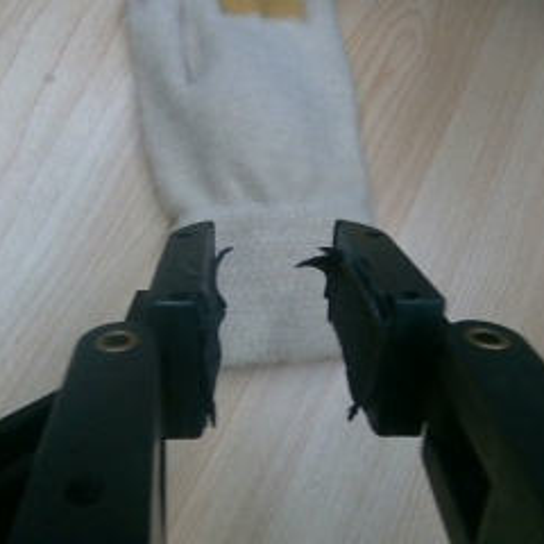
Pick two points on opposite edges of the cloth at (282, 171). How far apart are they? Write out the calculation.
Actual size ≈ 7.9 cm
Opposite edges: (157, 189), (361, 160)
Size in pixels = √((361 − 157)² + (189 − 160)²) = 206 px
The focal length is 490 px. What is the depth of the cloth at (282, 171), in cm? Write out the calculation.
Distance = focal length × actual size / size in pixels = 490 × 7.9 / 206 = 18.8 cm
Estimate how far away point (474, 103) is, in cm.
22.8
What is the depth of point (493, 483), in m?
0.057
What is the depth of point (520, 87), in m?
0.237
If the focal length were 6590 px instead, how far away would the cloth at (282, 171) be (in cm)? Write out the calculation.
Distance = focal length × actual size / size in pixels = 6590 × 7.9 / 206 = 252.7 cm
